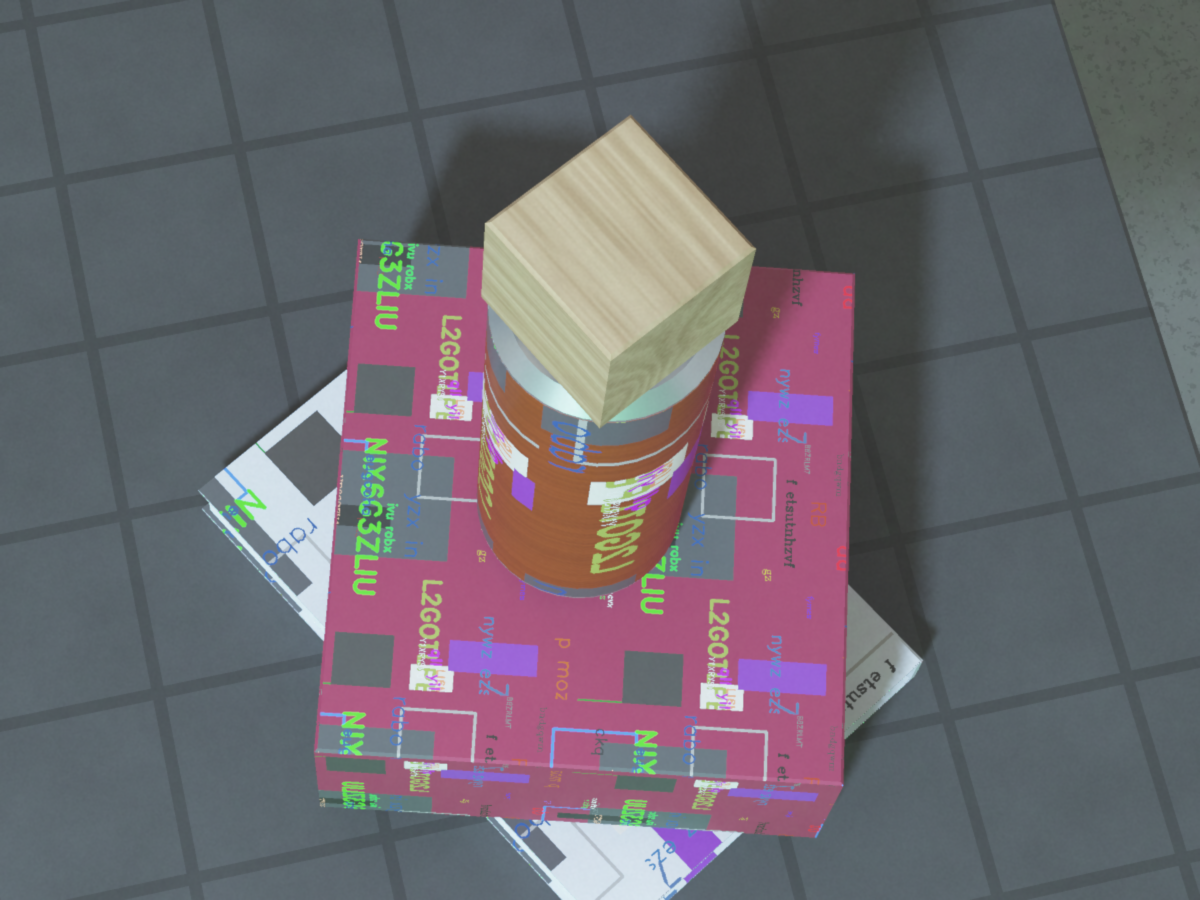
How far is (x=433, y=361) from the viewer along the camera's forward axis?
0.81 meters

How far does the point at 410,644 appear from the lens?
0.78m

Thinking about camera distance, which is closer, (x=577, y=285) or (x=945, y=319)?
(x=577, y=285)

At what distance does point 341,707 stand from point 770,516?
12.3 centimetres

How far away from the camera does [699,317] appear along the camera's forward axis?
64.9 centimetres

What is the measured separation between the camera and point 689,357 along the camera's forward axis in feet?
2.20

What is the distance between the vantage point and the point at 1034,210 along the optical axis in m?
0.92

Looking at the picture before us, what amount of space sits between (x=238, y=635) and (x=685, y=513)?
14.2cm

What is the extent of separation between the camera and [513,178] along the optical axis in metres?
0.91

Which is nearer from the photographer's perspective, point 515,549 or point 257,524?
point 515,549

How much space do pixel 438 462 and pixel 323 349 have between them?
0.337ft

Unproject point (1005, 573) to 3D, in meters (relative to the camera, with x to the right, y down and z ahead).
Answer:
(0.116, 0.035, 0.879)

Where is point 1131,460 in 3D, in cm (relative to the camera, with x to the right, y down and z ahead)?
(15.5, 0.3, 89.4)

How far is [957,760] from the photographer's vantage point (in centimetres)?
85.9

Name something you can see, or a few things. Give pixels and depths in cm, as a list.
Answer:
- box [622,672]: 78.5 cm

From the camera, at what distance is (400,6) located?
3.059 feet

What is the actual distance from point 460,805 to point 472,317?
0.428ft

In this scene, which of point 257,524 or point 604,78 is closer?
point 257,524
